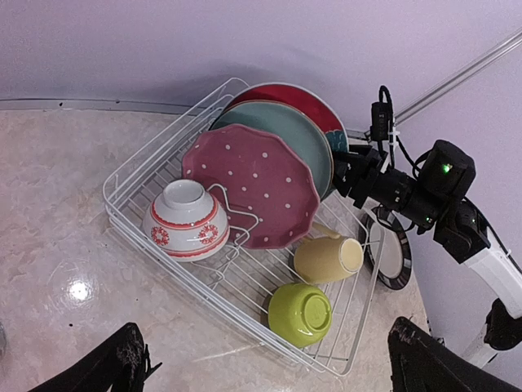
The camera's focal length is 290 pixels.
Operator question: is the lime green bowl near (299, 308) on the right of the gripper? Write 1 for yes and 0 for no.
1
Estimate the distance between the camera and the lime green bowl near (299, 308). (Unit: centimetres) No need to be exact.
40
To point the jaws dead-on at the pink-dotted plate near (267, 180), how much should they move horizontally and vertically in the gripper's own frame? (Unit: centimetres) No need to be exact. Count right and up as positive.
[+1, -6]
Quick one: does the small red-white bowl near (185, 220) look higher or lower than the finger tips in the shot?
higher
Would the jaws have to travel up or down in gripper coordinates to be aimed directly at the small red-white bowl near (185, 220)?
down
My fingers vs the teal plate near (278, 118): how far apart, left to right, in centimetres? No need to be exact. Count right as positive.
+2
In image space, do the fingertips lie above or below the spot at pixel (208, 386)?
above
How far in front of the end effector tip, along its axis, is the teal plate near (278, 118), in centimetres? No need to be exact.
31
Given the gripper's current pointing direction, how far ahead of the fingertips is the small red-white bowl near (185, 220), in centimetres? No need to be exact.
20
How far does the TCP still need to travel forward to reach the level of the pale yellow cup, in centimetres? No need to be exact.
28
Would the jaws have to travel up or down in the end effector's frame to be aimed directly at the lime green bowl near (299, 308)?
down
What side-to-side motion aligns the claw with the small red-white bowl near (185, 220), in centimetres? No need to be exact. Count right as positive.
-8
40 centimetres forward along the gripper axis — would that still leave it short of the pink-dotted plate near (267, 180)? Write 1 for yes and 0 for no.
0
